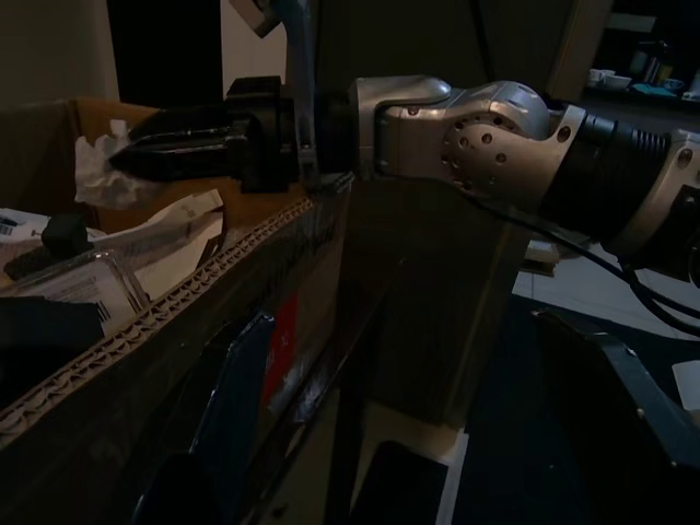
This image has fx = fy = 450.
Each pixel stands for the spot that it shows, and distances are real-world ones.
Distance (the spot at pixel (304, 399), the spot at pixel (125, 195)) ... 19.5 cm
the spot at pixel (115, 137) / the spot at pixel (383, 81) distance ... 16.8 cm
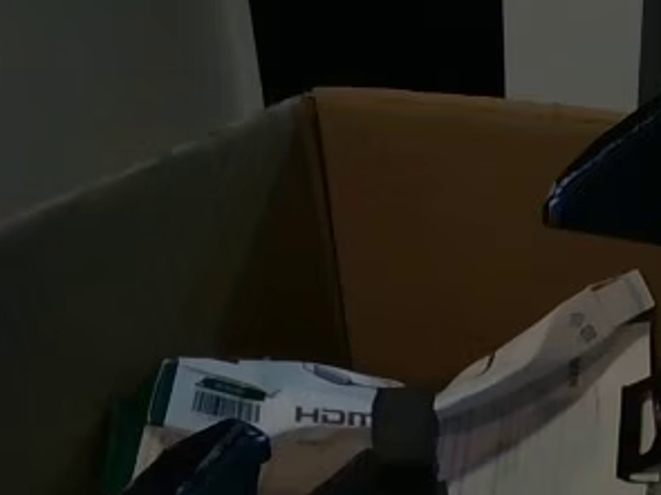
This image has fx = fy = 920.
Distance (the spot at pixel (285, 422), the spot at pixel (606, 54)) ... 59.8 cm
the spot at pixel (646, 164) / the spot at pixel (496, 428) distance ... 18.5 cm
